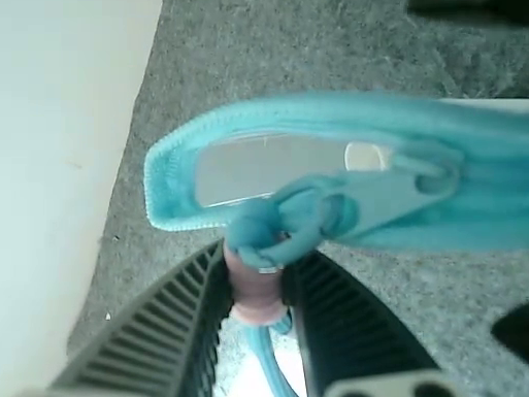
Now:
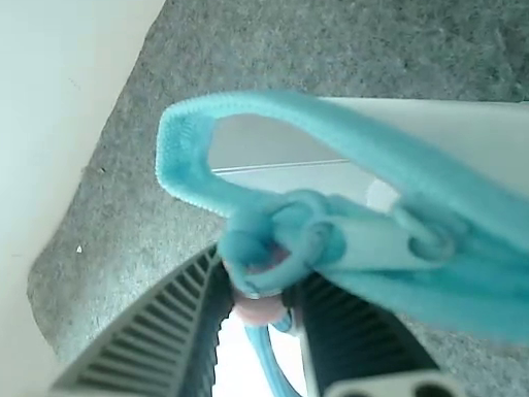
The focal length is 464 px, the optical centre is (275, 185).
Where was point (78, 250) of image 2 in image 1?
[107, 317]
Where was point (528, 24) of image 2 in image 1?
[461, 39]
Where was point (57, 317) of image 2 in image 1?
hidden
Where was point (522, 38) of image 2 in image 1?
[459, 52]
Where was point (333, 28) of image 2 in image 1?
[294, 72]
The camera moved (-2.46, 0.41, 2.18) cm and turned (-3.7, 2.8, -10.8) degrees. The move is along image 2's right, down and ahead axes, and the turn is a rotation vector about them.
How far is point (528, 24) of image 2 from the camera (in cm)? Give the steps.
Match in image 1: (461, 39)
Lens distortion: small
Without the rotation = (461, 39) rotated by (3.7, -2.8, 10.8) degrees = (465, 45)
Shift in x = 465 - 528 = -63 px
Pixels from centre = 465 - 275 = 190 px
Depth = (focal length * move right - pixels from centre * move ahead) / shift = (464 * (-2.46) - 190 * 2.18) / (-63) = (-1141.44 - 414.2) / (-63) = -1555.64 / (-63) = 24.7 cm
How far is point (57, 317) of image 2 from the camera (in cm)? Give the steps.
Match in image 1: hidden, so can't triangulate
Depth ~ 50.2 cm
